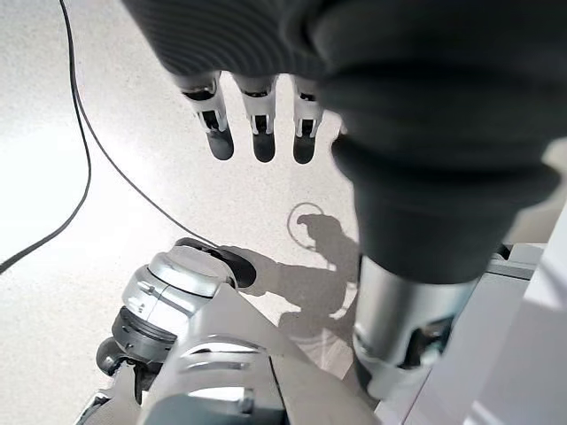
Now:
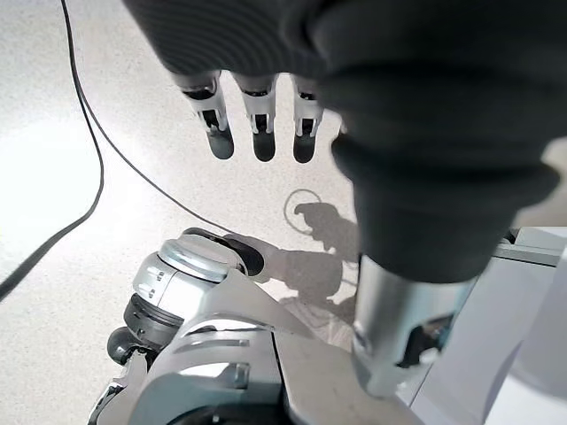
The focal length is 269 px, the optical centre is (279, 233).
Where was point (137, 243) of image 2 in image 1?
[130, 253]
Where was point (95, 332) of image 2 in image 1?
[83, 342]
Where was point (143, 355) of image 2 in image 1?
[132, 367]
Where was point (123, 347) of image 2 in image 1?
[112, 357]
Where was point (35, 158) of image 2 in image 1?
[32, 168]
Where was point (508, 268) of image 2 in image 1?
[500, 285]
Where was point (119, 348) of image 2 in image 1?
[107, 358]
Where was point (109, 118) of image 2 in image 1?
[106, 129]
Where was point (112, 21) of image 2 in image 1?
[113, 37]
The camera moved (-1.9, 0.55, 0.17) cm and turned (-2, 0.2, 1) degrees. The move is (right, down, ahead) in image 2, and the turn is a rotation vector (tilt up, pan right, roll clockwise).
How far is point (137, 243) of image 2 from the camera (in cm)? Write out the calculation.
Match in image 1: (130, 253)
Lens distortion: small
Without the rotation = (130, 253) rotated by (2, -0.2, -1) degrees = (129, 246)
Disparity in x = 129 - 137 = -8 px, too small to triangulate
Estimated depth ≈ 58.9 cm
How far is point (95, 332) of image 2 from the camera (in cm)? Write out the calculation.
Match in image 1: (83, 342)
Lens distortion: small
Without the rotation = (83, 342) rotated by (2, -0.2, -1) degrees = (86, 335)
Disparity in x = 86 - 95 = -9 px, too small to triangulate
Estimated depth ≈ 56.8 cm
